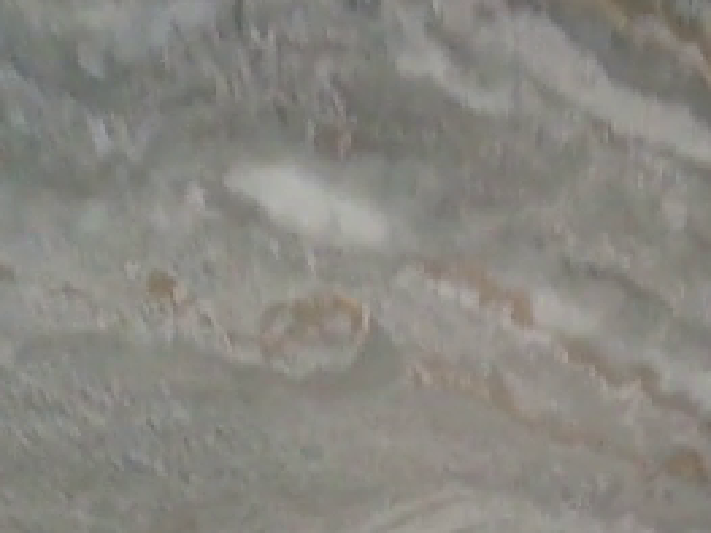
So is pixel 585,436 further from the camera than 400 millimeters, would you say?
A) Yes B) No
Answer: B
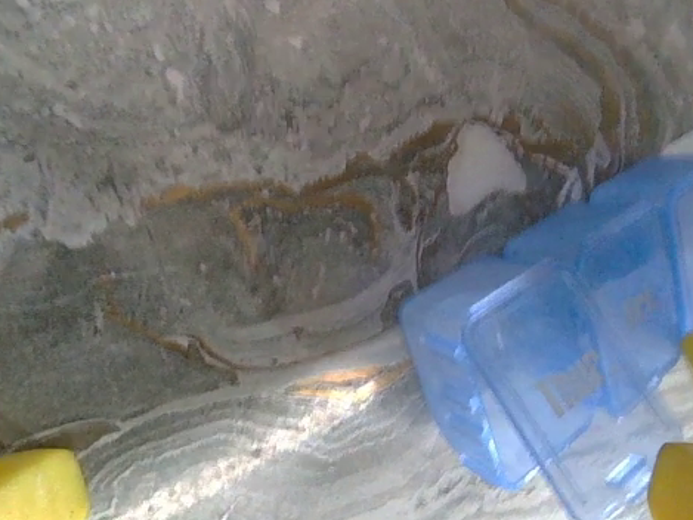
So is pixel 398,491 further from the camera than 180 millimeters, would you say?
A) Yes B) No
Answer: B
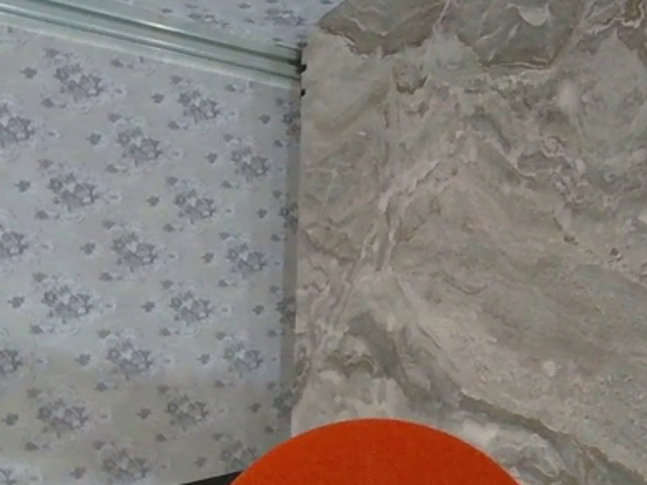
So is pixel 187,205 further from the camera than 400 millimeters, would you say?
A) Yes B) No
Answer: A
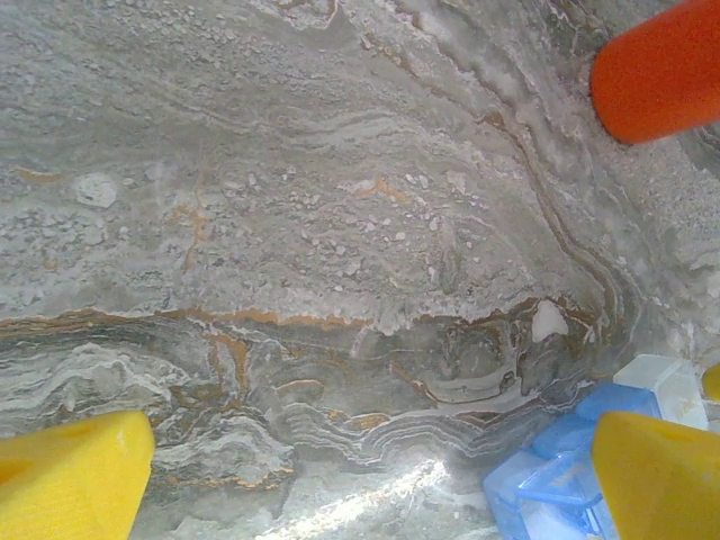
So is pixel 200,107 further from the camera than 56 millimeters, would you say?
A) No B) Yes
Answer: B
